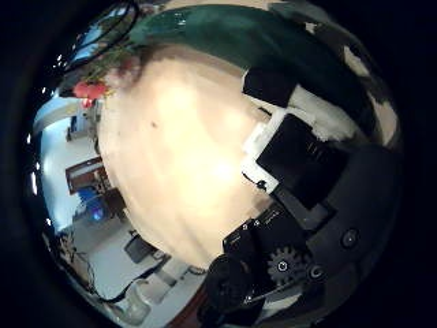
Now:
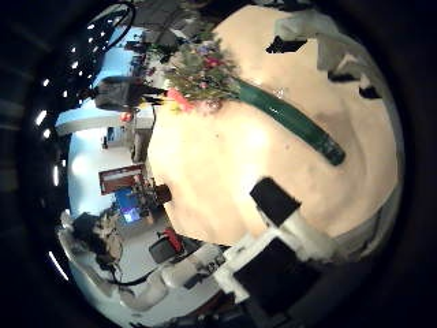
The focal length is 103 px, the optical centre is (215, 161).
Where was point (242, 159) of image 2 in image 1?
[198, 176]
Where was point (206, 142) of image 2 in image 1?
[139, 136]
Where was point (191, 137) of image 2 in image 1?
[124, 126]
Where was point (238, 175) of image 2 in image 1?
[193, 203]
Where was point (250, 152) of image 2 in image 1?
[215, 164]
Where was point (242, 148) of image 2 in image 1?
[197, 153]
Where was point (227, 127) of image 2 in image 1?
[167, 105]
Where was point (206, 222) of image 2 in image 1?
[165, 241]
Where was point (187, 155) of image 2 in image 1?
[124, 154]
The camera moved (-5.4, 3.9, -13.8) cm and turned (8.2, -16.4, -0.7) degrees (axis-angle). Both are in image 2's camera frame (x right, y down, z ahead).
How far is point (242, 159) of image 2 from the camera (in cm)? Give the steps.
In image 1: (198, 176)
Lens distortion: small
With the camera's turn undone = (198, 176) rotated by (-8.2, 16.4, 0.7) degrees = (227, 191)
Disparity in y = 191 − 159 = 32 px
Pixels from centre = 191 − 161 = 30 px
Depth = (focal length × move down − pixels from centre × move ahead) / disparity = (103 × 3.9 − 30 × (-13.8)) / 32 = (401.7 − (-414)) / 32 = 815.7 / 32 = 25.5 cm
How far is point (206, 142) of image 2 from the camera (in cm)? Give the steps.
In image 1: (139, 136)
Lens distortion: too large to triangulate
Depth ≈ 32.1 cm
